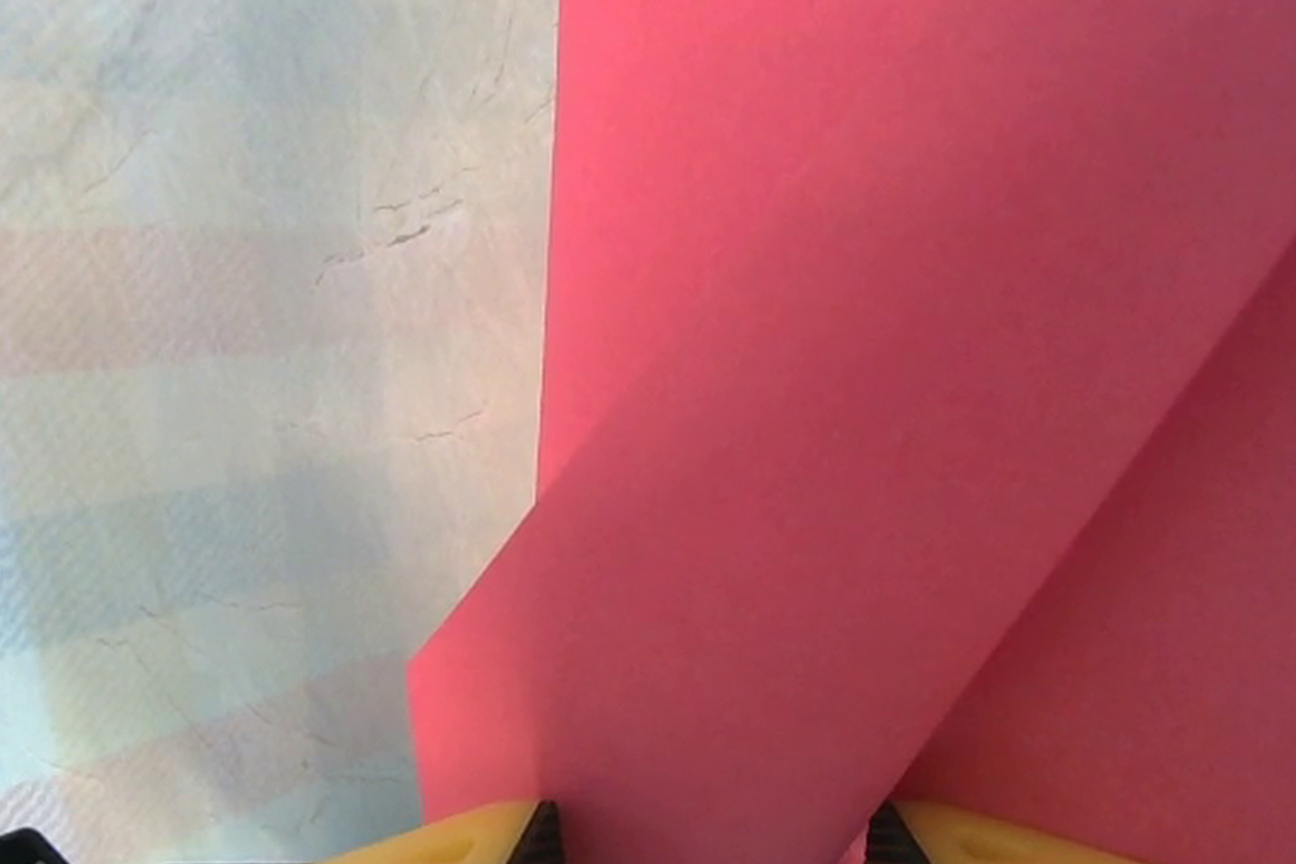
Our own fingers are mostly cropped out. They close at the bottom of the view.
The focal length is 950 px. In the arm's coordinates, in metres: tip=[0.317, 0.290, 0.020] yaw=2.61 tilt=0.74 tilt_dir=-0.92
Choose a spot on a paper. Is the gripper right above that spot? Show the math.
Paper: pixel (906, 394)
Where the gripper would land: (716, 846)
Offset right in the image ≈ 0.021 m
Offset up in the image ≈ 0.046 m
Image right, in the arm's axes = (cos(yaw), sin(yaw)) = (cos(2.61), sin(2.61)) = (-0.862, 0.507)
Image up, in the arm's axes = (-sin(yaw), cos(yaw)) = (-0.507, -0.862)
Move = offset right × image right + offset up × image up = 0.021 × (-0.862, 0.507) + 0.046 × (-0.507, -0.862) = (-0.041, -0.029) m
Target = tip + move = (0.317, 0.290) + (-0.041, -0.029) = (0.276, 0.261) m
Length of the move = √((-0.041)² + (-0.029)²) = 0.050 m
Lined up (within 0.02 m)? 0.050 ≥ 0.02, so no
